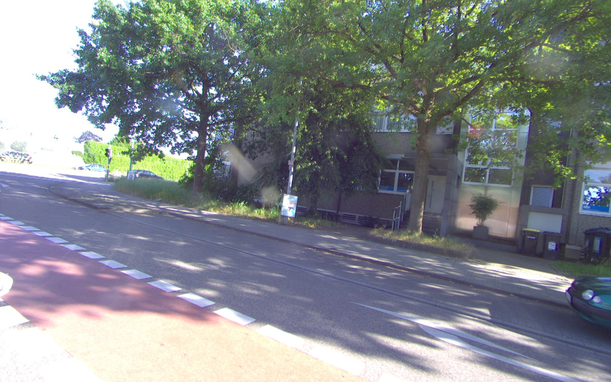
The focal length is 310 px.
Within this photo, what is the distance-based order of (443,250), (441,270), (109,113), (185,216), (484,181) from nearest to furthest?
(441,270)
(443,250)
(185,216)
(109,113)
(484,181)

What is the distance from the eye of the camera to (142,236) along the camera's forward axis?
8.02 m

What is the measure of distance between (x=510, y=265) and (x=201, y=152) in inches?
588

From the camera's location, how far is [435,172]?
62.8 ft

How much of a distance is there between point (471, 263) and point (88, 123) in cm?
1816

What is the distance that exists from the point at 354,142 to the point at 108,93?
11097 millimetres

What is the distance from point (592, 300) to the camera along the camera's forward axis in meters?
4.77

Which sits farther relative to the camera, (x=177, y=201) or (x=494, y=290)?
(x=177, y=201)

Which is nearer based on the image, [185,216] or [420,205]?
[420,205]

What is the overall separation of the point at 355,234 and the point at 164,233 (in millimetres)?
7333

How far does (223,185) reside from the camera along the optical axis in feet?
63.9

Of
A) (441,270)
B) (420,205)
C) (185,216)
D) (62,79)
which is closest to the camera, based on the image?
(441,270)

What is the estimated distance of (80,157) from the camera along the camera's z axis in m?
59.8

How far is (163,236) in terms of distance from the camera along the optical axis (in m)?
8.65

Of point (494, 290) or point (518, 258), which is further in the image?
point (518, 258)

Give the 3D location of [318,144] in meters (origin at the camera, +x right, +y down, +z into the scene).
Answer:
(0.53, -2.56, 15.03)

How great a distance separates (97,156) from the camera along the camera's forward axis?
201 ft

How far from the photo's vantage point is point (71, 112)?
1493 cm

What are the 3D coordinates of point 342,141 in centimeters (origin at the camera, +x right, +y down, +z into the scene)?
(192, -300, 1688)

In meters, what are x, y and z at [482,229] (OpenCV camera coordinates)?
(8.34, 1.36, 14.93)

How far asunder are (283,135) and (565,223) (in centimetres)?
1418

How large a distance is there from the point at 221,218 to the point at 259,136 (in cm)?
1376

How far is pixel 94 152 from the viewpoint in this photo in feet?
202
